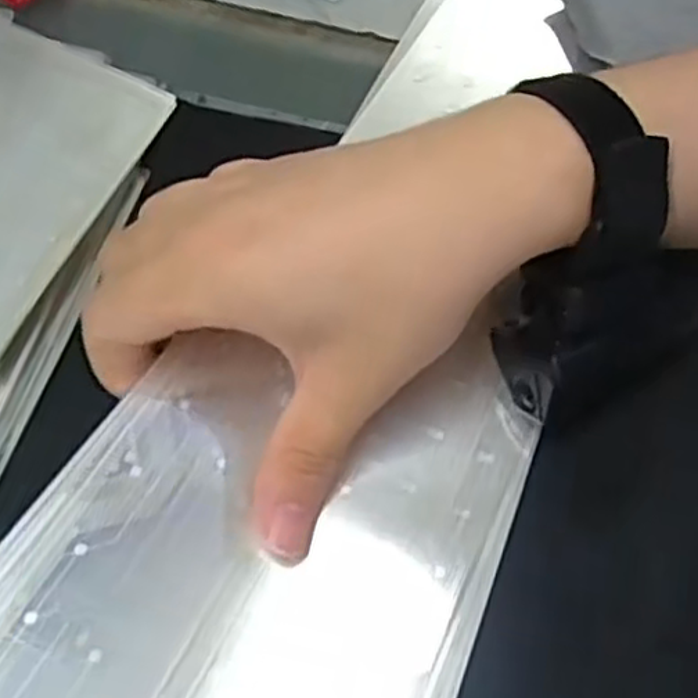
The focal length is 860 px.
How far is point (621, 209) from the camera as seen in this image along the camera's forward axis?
0.799ft

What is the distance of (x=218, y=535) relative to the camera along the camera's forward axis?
0.278m

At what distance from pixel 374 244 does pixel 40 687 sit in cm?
13.9

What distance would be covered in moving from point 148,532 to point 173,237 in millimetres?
83

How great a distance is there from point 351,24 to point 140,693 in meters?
0.271

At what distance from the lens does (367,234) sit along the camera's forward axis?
0.777 feet

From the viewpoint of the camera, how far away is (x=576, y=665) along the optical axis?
0.860 ft

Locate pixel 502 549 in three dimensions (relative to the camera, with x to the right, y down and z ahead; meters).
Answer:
(0.047, 0.057, 0.272)

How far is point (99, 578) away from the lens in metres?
0.265

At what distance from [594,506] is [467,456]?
0.042m

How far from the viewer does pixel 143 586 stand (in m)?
0.268

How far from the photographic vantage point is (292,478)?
0.883ft

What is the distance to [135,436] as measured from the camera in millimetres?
276

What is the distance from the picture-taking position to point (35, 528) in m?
0.266

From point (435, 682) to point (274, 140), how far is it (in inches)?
8.19

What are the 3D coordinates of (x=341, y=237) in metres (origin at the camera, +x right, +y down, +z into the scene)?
(-0.002, -0.031, 0.236)

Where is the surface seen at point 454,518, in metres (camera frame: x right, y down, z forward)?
(0.034, 0.049, 0.279)
